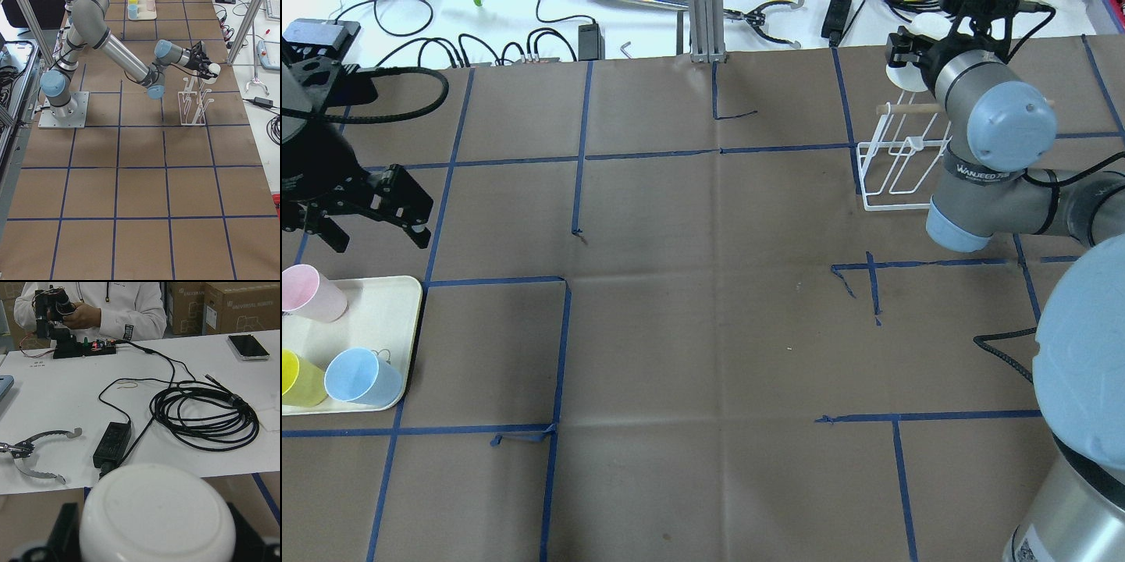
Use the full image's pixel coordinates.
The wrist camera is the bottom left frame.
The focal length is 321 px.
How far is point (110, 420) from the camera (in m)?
0.71
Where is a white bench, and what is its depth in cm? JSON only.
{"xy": [177, 456], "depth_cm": 60.2}
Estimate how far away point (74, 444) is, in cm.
64.8
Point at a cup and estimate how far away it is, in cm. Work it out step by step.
Pixel: (156, 526)
Endpoints: (82, 515), (231, 515)
Apparent size = 231 - 82 = 149 px
Actual size ≈ 5.9 cm
Depth = focal length · actual size / apparent size = 321 · 5.9 / 149 = 12.7 cm
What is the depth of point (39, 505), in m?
0.43
